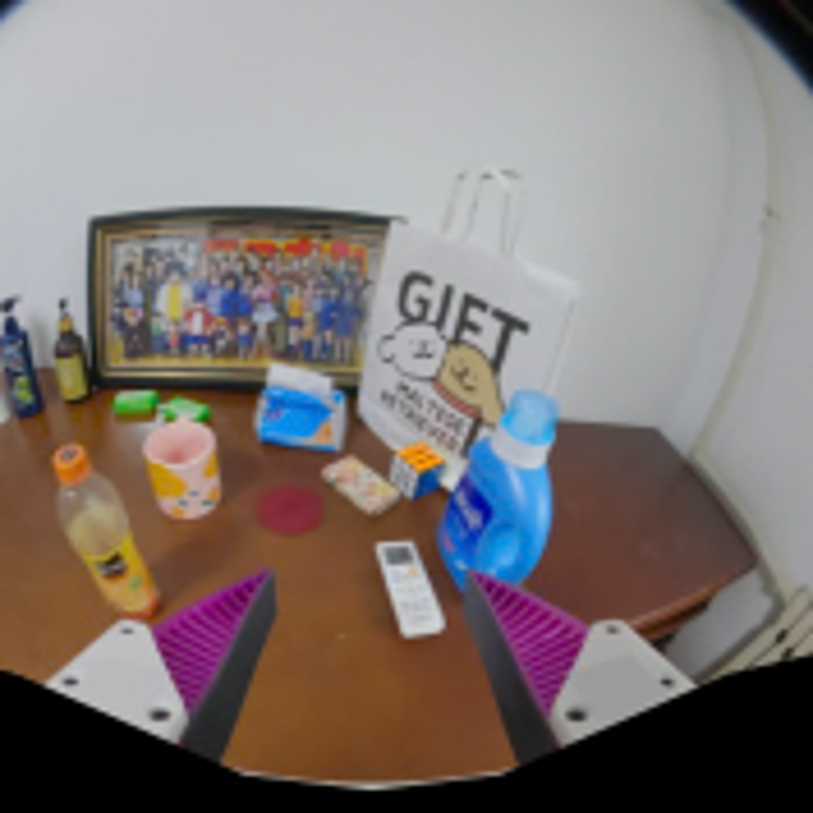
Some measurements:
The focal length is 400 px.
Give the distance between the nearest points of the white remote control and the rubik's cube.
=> 4.0 inches.
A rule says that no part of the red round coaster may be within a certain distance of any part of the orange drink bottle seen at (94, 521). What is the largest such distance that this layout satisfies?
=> 6.9 inches.
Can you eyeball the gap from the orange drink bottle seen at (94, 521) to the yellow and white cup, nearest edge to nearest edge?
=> 4.6 inches.
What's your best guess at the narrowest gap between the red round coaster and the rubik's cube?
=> 4.4 inches.
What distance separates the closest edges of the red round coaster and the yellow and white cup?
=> 2.1 inches.
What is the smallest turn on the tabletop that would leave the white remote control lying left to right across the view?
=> 71°.
